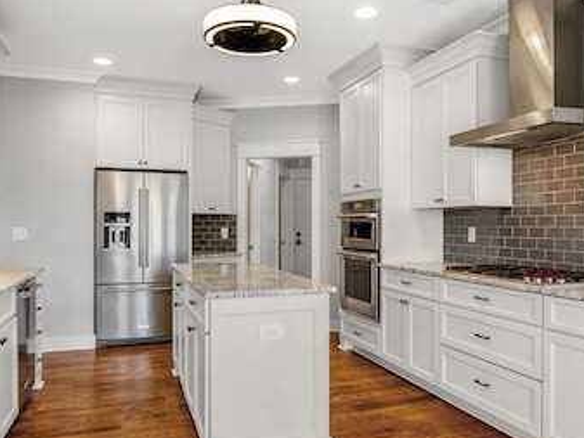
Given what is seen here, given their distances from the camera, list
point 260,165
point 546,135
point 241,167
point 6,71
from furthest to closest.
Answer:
point 260,165 → point 241,167 → point 6,71 → point 546,135

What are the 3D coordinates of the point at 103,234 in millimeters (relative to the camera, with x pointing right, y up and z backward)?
(-1749, -145, -4902)

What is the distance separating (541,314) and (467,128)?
5.10 feet

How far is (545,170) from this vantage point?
345 cm

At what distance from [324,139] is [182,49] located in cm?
202

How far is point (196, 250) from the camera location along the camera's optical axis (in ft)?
19.7

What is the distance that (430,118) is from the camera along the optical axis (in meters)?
4.06

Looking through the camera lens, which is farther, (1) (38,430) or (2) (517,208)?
(2) (517,208)

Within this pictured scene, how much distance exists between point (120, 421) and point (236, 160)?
133 inches

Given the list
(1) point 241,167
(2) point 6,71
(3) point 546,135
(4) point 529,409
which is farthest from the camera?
(1) point 241,167

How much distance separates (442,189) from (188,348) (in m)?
2.16

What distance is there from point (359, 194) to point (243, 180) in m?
1.72

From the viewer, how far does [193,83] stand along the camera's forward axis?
5204 mm

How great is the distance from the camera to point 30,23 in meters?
3.73

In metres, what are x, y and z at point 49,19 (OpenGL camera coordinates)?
(-1.67, 1.37, -3.67)

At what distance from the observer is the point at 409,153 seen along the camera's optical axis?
4.34 meters

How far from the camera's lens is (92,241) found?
488 cm

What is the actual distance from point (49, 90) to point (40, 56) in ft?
1.49

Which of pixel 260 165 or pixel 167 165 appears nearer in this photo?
pixel 167 165

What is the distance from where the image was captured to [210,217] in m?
6.08

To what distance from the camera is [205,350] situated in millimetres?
2527

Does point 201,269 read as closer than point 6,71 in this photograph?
Yes

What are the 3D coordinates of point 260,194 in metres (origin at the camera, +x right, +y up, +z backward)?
(-0.44, 0.34, -7.38)
